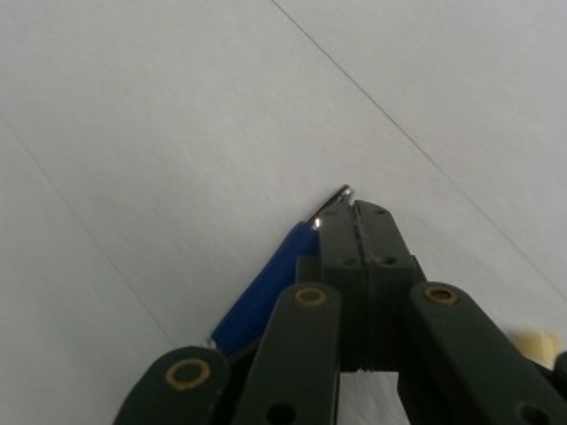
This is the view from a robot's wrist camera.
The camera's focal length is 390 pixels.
How far from the spot at (502, 209) is the blue pen seen at (266, 293)? Reply in plain English.
=> 8 cm or so.
Say the depth of the blue pen seen at (266, 293). Reply in plain English.
=> That's 9 cm.
Who's farther from the camera here, the spot at (502, 209) or the spot at (427, 301)? Reply in plain English.
=> My answer is the spot at (502, 209).
What's the z-distance of the spot at (179, 135) from the camera? Reply in plain English.
=> That's 12 cm.
What distance separates the spot at (381, 167) from the camera? Reply in plain English.
=> Roughly 12 cm.
How far is the spot at (528, 324) from where the picture was taken? Reply in plain English.
=> The camera is 10 cm from the spot at (528, 324).
Is the spot at (126, 115) less than 20 cm from the camera? Answer yes or no.
=> yes
